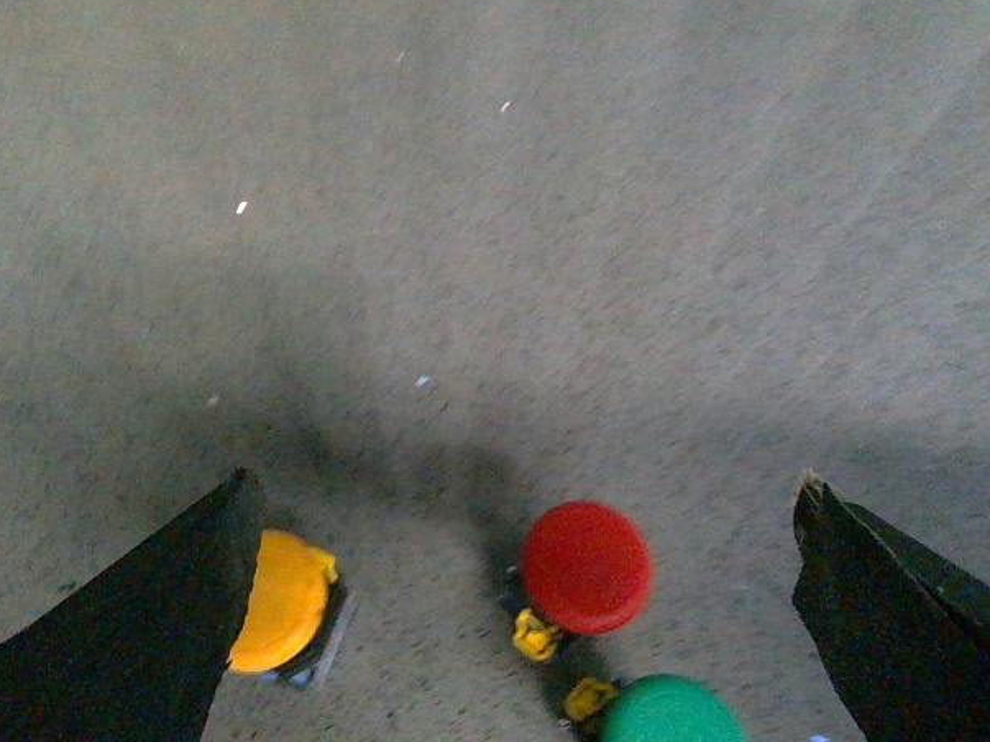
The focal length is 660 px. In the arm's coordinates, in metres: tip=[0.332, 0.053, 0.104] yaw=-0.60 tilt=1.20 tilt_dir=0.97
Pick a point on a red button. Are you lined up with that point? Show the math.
Red button: at (588, 567)
Where the gripper would land if lowered straight down: (468, 710)
Offset right in the picture: about 0.031 m
Offset up in the picture: about 0.025 m
Picture right, in the arm's axes = (cos(yaw), sin(yaw)) = (cos(-0.60), sin(-0.60)) = (0.825, -0.565)
Picture up, in the arm's axes = (-sin(yaw), cos(yaw)) = (0.565, 0.825)
Move = offset right * picture right + offset up * picture up = 0.031 * (0.825, -0.565) + 0.025 * (0.565, 0.825) = (0.040, 0.003) m
New position = tip + move = (0.332, 0.053) + (0.040, 0.003) = (0.372, 0.056) m
Length of the move = sqrt(0.040^2 + 0.003^2) = 0.040 m
Lined up (within 0.02 m)? 0.040 >= 0.02, so no
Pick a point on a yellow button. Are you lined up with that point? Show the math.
Yellow button: at (286, 600)
Where the gripper would land if lowered straight down: (468, 710)
Offset right in the picture: about -0.055 m
Offset up in the picture: about 0.015 m
Picture right, in the arm's axes = (cos(yaw), sin(yaw)) = (cos(-0.60), sin(-0.60)) = (0.825, -0.565)
Picture up, in the arm's axes = (-sin(yaw), cos(yaw)) = (0.565, 0.825)
Move = offset right * picture right + offset up * picture up = -0.055 * (0.825, -0.565) + 0.015 * (0.565, 0.825) = (-0.037, 0.043) m
New position = tip + move = (0.332, 0.053) + (-0.037, 0.043) = (0.295, 0.096) m
Length of the move = sqrt((-0.037)^2 + 0.043^2) = 0.057 m
Lined up (within 0.02 m)? 0.057 >= 0.02, so no
